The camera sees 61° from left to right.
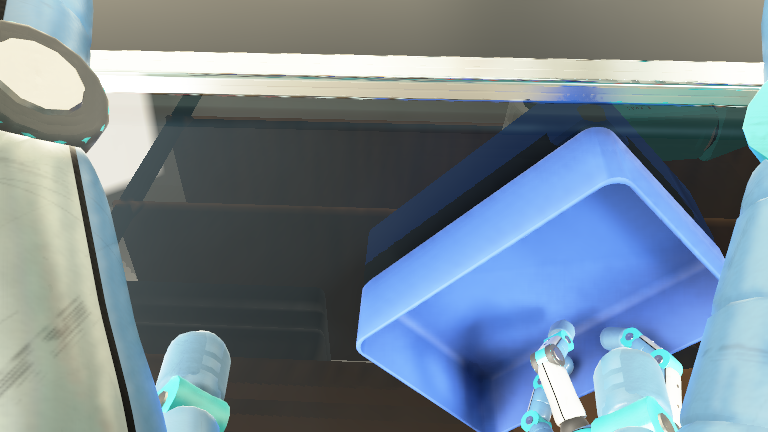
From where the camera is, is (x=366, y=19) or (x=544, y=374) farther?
(x=366, y=19)

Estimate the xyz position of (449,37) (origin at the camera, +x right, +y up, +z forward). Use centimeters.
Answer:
(5.0, 13.5, 49.3)

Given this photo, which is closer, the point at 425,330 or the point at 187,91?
the point at 187,91

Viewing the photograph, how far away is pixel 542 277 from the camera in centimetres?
43.9

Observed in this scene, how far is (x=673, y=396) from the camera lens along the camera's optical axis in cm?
36.9

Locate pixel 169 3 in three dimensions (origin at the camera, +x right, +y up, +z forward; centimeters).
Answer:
(-18.2, 18.0, 55.0)

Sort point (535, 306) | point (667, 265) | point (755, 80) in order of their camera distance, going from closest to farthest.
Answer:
point (755, 80), point (667, 265), point (535, 306)

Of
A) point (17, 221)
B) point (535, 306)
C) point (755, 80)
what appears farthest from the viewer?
point (535, 306)

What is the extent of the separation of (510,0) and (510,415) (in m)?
0.337

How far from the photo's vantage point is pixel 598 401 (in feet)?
0.483

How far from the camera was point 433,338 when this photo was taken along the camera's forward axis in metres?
0.482

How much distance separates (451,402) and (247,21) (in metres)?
0.332

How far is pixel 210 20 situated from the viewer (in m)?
0.521

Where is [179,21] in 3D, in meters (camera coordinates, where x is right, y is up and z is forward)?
(-0.164, 0.156, 0.520)

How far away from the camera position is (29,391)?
4.5cm

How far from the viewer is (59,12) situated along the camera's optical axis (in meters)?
0.069

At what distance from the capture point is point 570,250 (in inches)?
16.63

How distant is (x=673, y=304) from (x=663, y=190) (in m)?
0.088

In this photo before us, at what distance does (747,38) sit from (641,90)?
7.94 inches

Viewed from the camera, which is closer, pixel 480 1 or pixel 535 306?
pixel 535 306

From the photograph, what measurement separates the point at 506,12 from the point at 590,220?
212mm

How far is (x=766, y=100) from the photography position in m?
0.063

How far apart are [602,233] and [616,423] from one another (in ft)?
0.957
